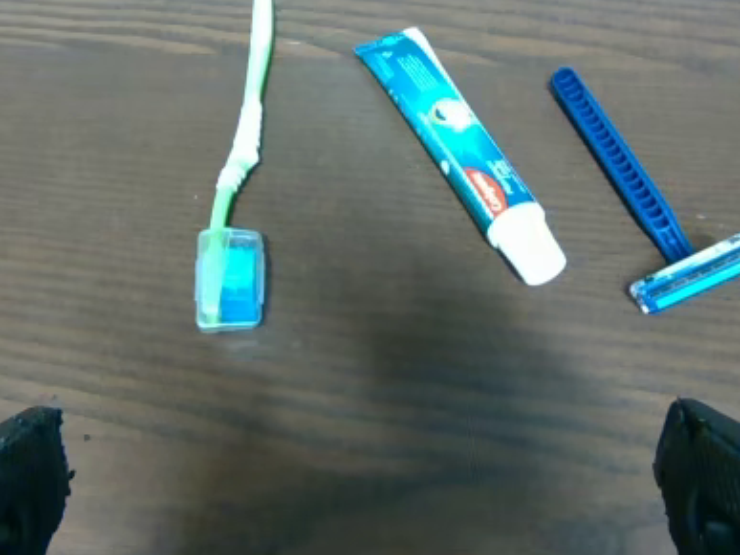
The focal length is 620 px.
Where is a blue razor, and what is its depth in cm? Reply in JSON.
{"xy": [702, 270], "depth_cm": 21.4}
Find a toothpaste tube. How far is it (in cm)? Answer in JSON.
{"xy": [402, 62], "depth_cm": 26.9}
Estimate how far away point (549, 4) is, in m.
0.316
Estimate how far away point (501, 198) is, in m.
0.223
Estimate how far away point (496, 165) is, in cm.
23.1
